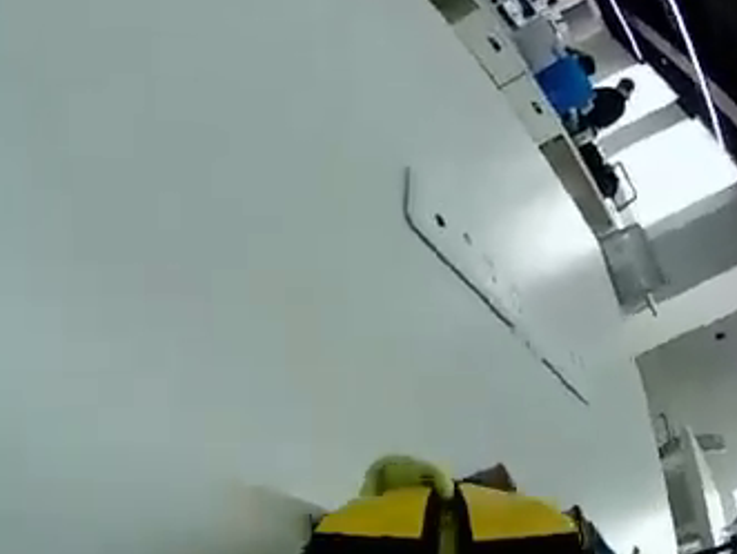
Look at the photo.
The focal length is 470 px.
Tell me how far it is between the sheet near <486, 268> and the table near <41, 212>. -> Somewhere around 29.7 centimeters.
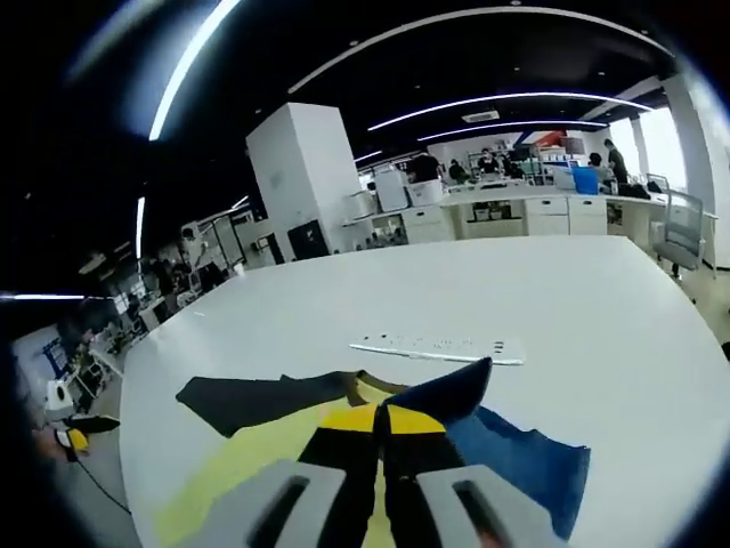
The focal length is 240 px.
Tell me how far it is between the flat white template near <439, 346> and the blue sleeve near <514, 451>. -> Somewhere around 21.1 centimeters.
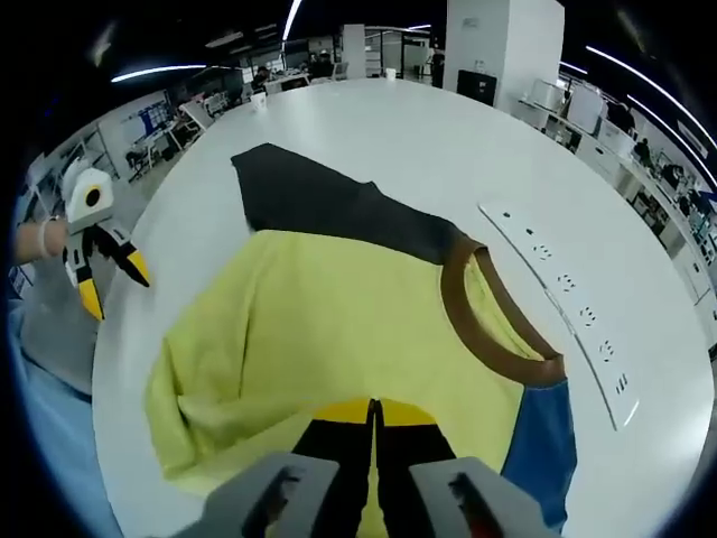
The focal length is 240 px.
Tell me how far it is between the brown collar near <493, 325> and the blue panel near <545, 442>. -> Somewhere around 10.2 centimeters.
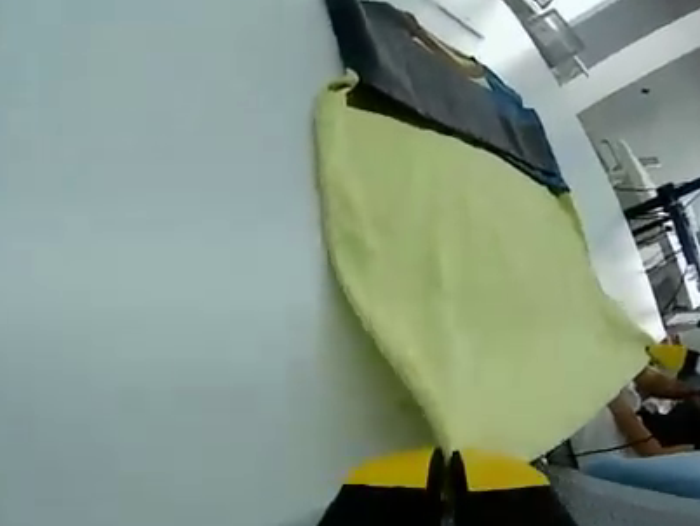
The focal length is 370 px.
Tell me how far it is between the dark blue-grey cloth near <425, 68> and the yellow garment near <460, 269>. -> Somewhere around 21.6 centimeters.
